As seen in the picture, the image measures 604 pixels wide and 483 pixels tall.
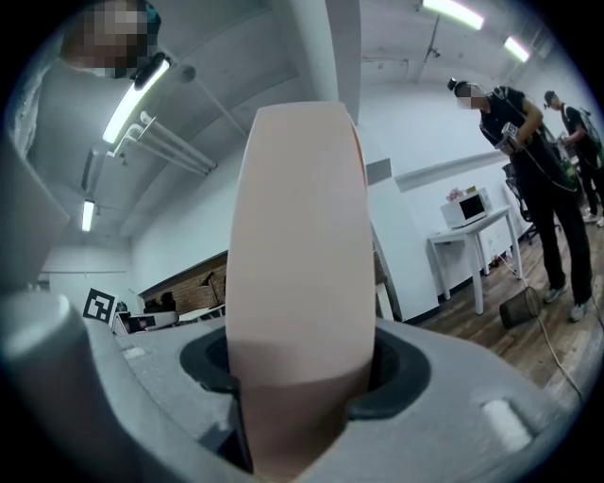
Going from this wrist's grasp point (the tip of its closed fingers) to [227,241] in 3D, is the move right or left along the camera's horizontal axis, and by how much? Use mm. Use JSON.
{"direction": "left", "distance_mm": 991}

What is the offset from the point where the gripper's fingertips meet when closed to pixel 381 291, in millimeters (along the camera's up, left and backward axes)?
(-220, -451, -604)

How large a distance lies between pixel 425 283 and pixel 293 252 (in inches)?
66.07

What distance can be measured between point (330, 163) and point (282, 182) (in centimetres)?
3.2

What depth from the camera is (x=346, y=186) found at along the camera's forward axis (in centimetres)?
7.7

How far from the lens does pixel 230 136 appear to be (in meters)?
1.886

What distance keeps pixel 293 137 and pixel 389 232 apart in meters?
1.462

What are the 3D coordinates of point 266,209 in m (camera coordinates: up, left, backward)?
(0.017, 0.019, -0.074)

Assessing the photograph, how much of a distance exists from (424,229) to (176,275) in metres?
3.900

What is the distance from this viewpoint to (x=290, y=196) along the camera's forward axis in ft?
0.247

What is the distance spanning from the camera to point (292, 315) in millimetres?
62

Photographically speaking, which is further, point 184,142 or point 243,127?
point 243,127

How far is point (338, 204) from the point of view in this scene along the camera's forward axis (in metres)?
0.074

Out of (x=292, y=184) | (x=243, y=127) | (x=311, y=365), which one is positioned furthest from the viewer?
(x=243, y=127)

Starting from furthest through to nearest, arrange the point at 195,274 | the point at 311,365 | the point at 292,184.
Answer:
the point at 195,274 → the point at 292,184 → the point at 311,365

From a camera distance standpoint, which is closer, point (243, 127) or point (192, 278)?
point (243, 127)

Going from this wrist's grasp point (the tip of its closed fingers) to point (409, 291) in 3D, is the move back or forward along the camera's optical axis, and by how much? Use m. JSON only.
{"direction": "forward", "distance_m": 1.064}

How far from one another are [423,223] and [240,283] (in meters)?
1.936

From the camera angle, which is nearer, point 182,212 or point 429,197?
point 429,197

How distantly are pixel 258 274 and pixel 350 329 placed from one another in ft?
0.172

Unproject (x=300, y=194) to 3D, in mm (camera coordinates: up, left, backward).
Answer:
(26, 1, -75)

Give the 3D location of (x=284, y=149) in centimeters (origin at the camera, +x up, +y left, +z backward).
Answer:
(6.0, 1.1, -8.2)

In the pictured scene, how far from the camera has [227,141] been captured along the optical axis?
196.1 centimetres

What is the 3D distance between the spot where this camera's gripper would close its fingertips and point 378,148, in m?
1.666

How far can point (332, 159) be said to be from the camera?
3.17 inches

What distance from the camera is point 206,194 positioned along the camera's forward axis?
1.977 m

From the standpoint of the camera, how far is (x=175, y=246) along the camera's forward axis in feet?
6.827
